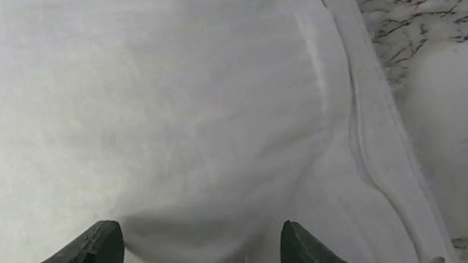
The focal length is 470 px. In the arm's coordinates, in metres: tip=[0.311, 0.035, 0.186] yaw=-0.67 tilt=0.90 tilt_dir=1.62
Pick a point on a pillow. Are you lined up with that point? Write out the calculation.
Pillow: pixel (85, 66)
Where the gripper would land if lowered vertically: (212, 226)
Error right in the image ≈ -0.054 m
Error up in the image ≈ 0.050 m
Image right, in the arm's axes = (cos(yaw), sin(yaw)) = (cos(-0.67), sin(-0.67)) = (0.784, -0.621)
Image up, in the arm's axes = (-sin(yaw), cos(yaw)) = (0.621, 0.784)
Move = error right * image right + error up * image up = -0.054 * (0.784, -0.621) + 0.050 * (0.621, 0.784) = (-0.011, 0.073) m
New position = tip + move = (0.311, 0.035) + (-0.011, 0.073) = (0.300, 0.108) m
Distance to move = sqrt((-0.011)^2 + 0.073^2) = 0.074 m
Lined up (within 0.02 m)? 0.074 >= 0.02, so no
